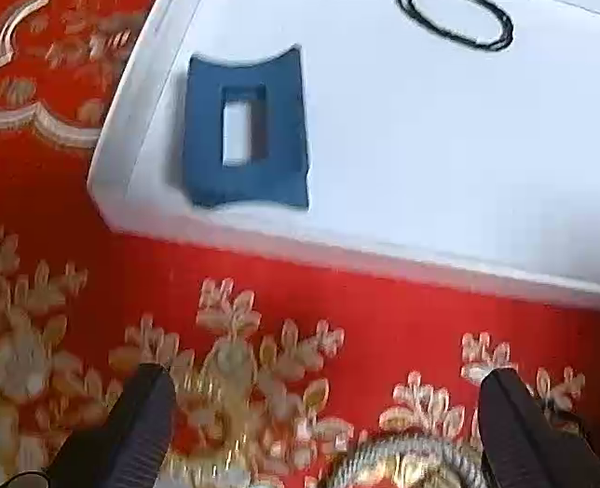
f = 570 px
Q: I'm trying to figure out if the spot at (x=150, y=233) or the spot at (x=535, y=106) is closer to the camera. Which?
A: the spot at (x=150, y=233)
Q: Tell me the distance between the camera and the spot at (x=34, y=319). Round it.
A: 0.21 meters
Q: Please determine how far apart the spot at (x=535, y=106) and the spot at (x=150, y=233) are. Round it.
A: 0.19 meters
